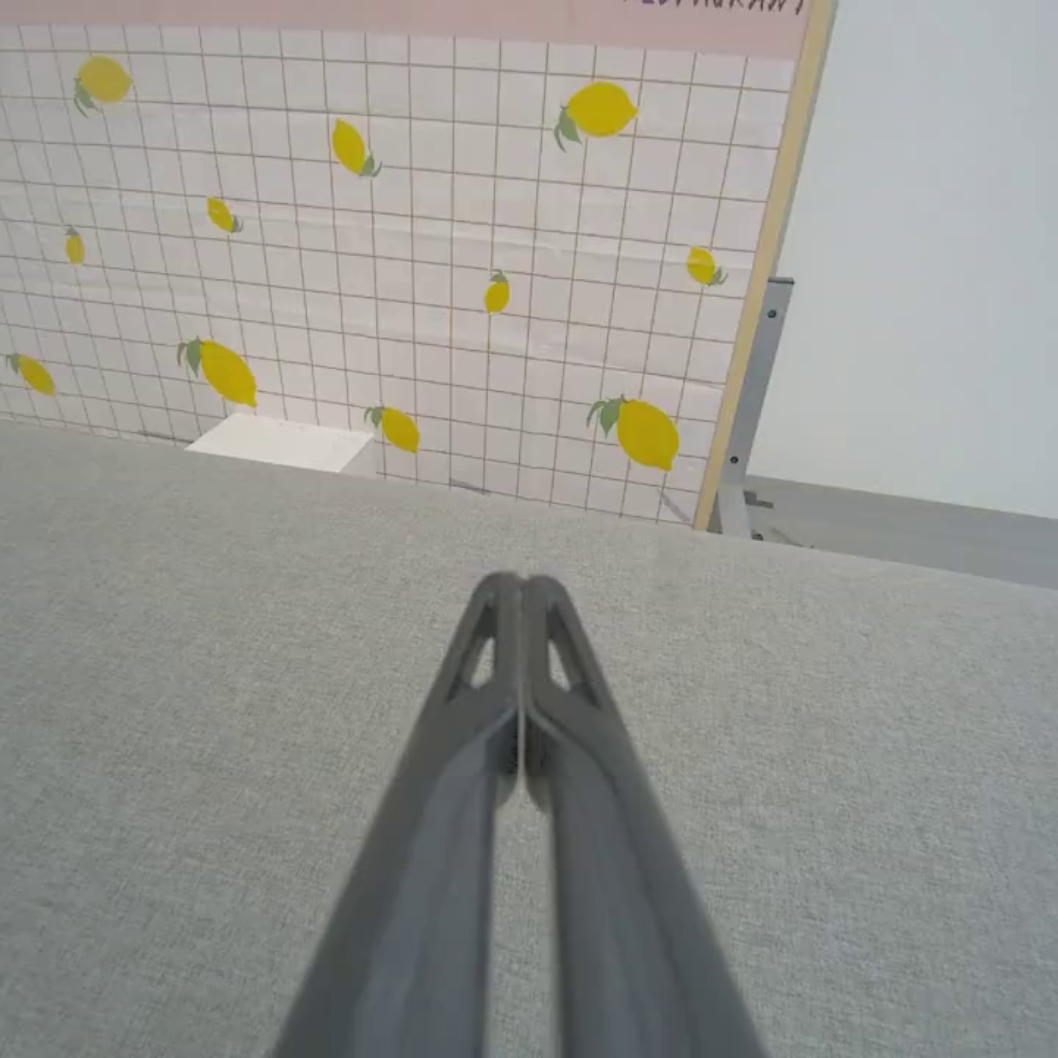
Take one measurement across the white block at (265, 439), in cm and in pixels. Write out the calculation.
Real span ≈ 24.3 cm
Edge pixels: (207, 431), (375, 456)
Span in pixels = √((375 - 207)² + (456 - 431)²) = 170 px
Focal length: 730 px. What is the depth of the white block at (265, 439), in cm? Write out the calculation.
Distance = focal length × real span / span in pixels = 730 × 24.3 / 170 = 104.3 cm
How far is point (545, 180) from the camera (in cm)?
80.0
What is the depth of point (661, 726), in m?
0.294
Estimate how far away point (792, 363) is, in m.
1.019
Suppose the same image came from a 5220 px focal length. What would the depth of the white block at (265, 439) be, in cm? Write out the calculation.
Distance = focal length × real span / span in pixels = 5220 × 24.3 / 170 = 746.2 cm
